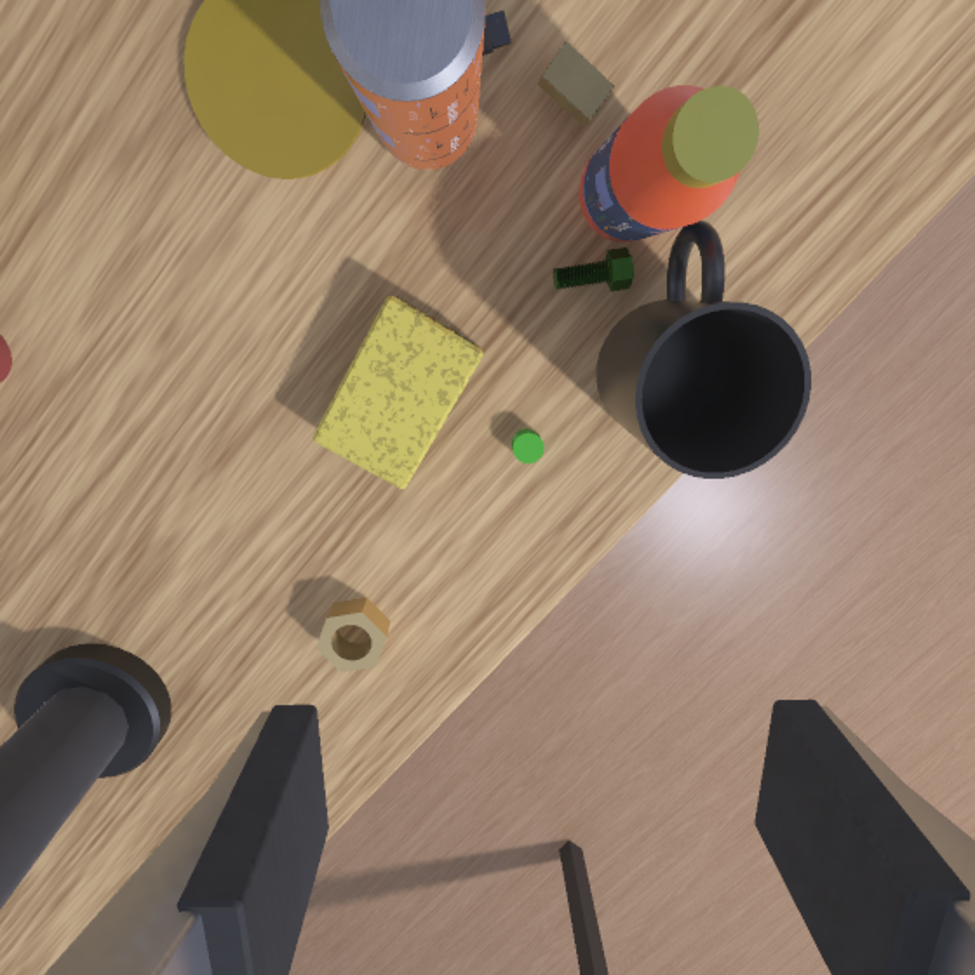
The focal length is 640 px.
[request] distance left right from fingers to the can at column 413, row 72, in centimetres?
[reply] Left by 3.1 centimetres
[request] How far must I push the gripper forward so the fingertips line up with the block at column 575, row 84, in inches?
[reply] Roughly 10.9 inches
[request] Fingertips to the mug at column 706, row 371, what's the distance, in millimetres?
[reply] Roughly 311 millimetres
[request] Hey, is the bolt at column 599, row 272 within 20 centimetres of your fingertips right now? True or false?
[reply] False
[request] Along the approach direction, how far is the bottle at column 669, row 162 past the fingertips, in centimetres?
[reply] Roughly 17.0 centimetres
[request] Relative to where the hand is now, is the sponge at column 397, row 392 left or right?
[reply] Left
